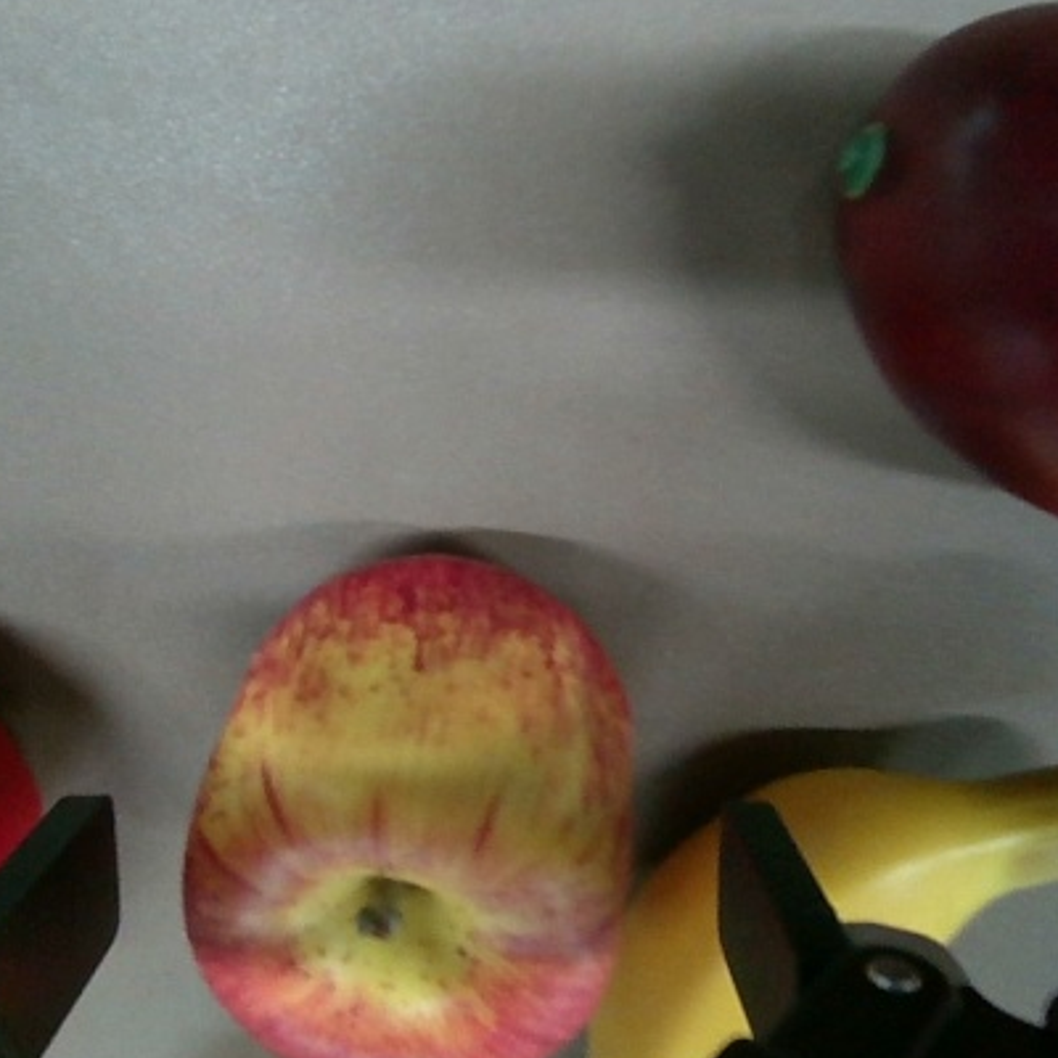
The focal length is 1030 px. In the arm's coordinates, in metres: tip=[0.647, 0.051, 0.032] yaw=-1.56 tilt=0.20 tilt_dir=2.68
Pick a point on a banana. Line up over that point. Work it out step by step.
Banana: pixel (911, 853)
Spot straight below the gripper: (417, 856)
Offset right in the image ≈ 0.080 m
Offset up in the image ≈ -0.003 m
Image right, in the arm's axes = (cos(yaw), sin(yaw)) = (cos(-1.56), sin(-1.56)) = (0.011, -1.000)
Image up, in the arm's axes = (-sin(yaw), cos(yaw)) = (1.000, 0.011)
Move = offset right · image right + offset up · image up = 0.080 · (0.011, -1.000) + (-0.003) · (1.000, 0.011) = (-0.002, -0.080) m
Target = tip + move = (0.647, 0.051) + (-0.002, -0.080) = (0.645, -0.029) m
Distance to move = √((-0.002)² + (-0.080)²) = 0.080 m
Lined up already (within 0.02 m)? 0.080 ≥ 0.02, so no
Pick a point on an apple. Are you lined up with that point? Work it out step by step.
Apple: pixel (411, 839)
Spot straight below the gripper: (417, 856)
Offset right in the image ≈ 0.004 m
Offset up in the image ≈ 0.023 m
Image right, in the arm's axes = (cos(yaw), sin(yaw)) = (cos(-1.56), sin(-1.56)) = (0.011, -1.000)
Image up, in the arm's axes = (-sin(yaw), cos(yaw)) = (1.000, 0.011)
Move = offset right · image right + offset up · image up = 0.004 · (0.011, -1.000) + 0.023 · (1.000, 0.011) = (0.023, -0.004) m
Target = tip + move = (0.647, 0.051) + (0.023, -0.004) = (0.670, 0.047) m
Distance to move = √(0.023² + (-0.004)²) = 0.023 m
Lined up (within 0.02 m)? 0.023 ≥ 0.02, so no
